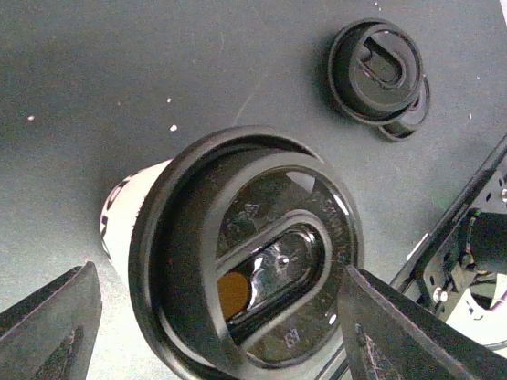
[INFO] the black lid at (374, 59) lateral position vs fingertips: 0.122 meters right.
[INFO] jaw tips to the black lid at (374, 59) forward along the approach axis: 0.224 meters.
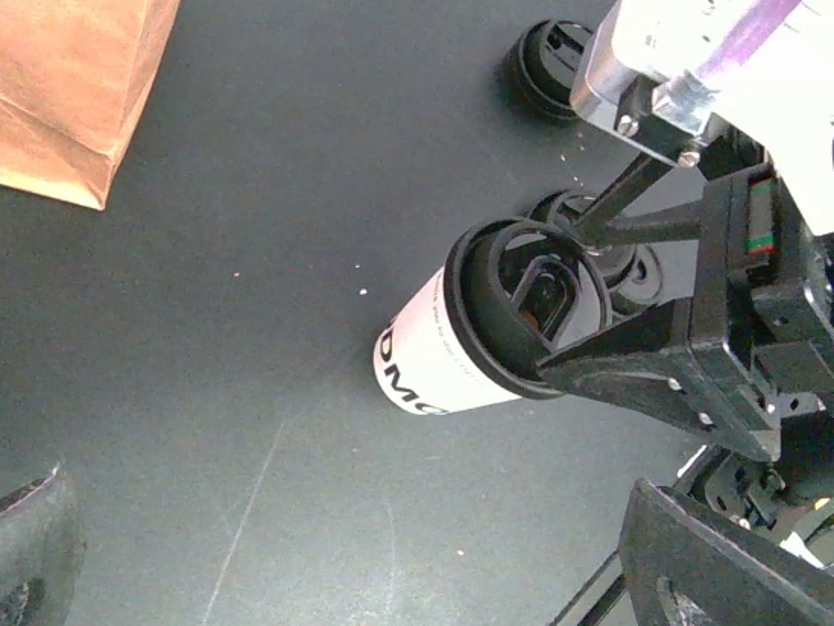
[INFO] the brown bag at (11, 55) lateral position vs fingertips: 0.136 meters left.
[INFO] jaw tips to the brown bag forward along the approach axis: 0.179 meters.
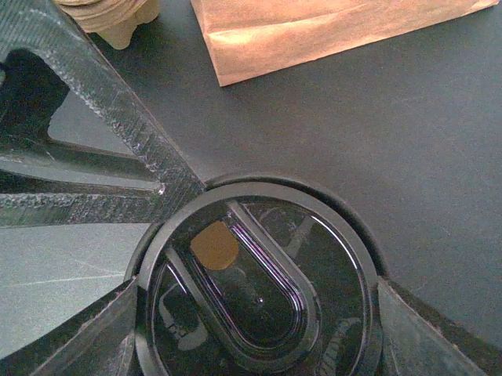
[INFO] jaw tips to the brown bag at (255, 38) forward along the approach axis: 0.162 meters.
